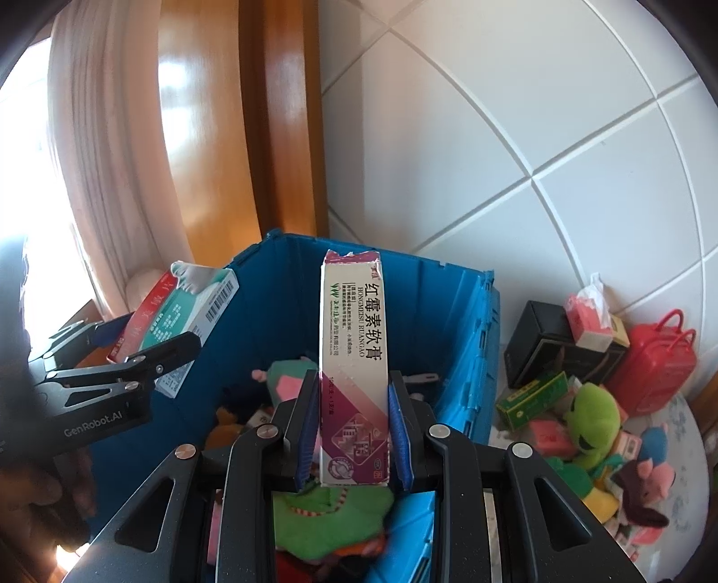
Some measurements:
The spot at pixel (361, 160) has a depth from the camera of 0.565 meters.
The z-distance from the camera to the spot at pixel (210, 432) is 0.402 meters.
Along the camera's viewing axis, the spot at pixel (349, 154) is 0.563 meters out.
